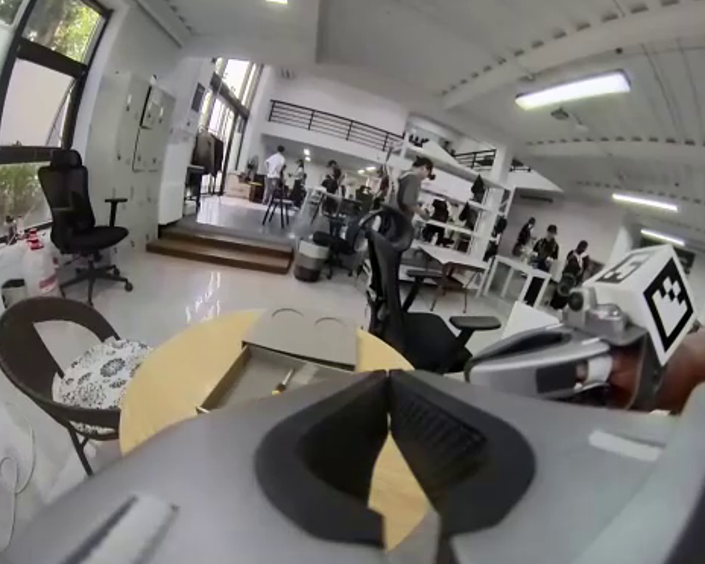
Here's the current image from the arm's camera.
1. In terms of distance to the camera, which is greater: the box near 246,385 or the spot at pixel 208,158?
the spot at pixel 208,158
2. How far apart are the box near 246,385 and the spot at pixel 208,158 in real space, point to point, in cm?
480.2 centimetres
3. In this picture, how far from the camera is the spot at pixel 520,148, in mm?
2932 millimetres
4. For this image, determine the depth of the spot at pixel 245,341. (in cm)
45.0 centimetres
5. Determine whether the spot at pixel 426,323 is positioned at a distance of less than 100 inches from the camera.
yes
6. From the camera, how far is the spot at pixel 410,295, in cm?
144.4 centimetres
